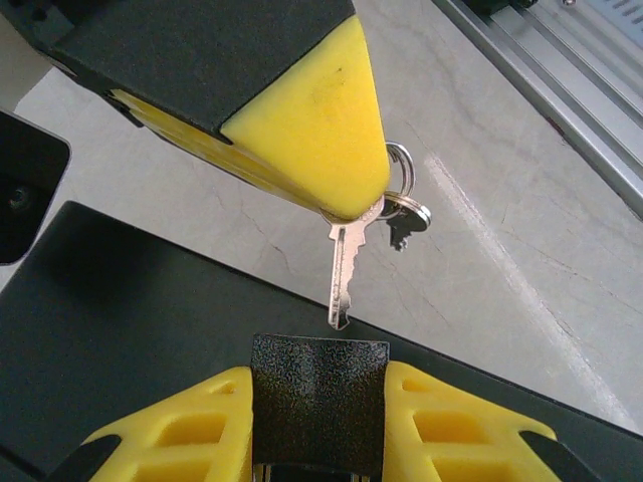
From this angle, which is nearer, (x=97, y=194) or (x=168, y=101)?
(x=168, y=101)

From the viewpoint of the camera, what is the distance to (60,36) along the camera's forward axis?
75mm

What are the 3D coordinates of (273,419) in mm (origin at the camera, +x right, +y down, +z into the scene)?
(-9, 38, 84)

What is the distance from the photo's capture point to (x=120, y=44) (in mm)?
71

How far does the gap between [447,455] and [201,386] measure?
0.157 feet

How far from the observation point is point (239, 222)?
31.8 centimetres

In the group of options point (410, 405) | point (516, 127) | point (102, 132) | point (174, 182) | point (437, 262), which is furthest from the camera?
point (102, 132)

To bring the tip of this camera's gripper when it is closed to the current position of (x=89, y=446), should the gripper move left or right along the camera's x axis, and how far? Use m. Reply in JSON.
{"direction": "left", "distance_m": 0.036}

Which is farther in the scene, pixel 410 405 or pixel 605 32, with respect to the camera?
pixel 605 32

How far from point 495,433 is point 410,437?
0.01m

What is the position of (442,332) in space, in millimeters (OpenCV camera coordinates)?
(87, 62, 269)

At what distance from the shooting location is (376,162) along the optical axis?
9.0 centimetres

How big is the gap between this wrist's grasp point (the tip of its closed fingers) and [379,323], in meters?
0.19

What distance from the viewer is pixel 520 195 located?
29.4cm

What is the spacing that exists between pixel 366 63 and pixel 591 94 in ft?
1.08

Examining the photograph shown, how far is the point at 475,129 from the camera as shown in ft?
1.04

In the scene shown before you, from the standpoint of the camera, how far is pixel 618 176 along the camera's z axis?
288 millimetres

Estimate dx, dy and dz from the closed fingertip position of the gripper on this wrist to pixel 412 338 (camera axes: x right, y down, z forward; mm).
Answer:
(65, 31, 177)

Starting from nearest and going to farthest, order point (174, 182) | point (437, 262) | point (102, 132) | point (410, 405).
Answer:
point (410, 405) → point (437, 262) → point (174, 182) → point (102, 132)

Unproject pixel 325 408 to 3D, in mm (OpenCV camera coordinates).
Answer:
(2, 35, 84)

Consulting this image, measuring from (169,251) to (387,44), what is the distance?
31.3 cm

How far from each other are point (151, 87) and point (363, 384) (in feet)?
0.24

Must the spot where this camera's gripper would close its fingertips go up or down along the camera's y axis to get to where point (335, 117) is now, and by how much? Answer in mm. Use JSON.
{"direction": "up", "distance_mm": 60}

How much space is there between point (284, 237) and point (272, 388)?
22.5cm

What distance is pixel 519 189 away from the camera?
0.29 metres

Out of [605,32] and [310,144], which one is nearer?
[310,144]

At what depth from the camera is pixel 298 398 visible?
85 mm
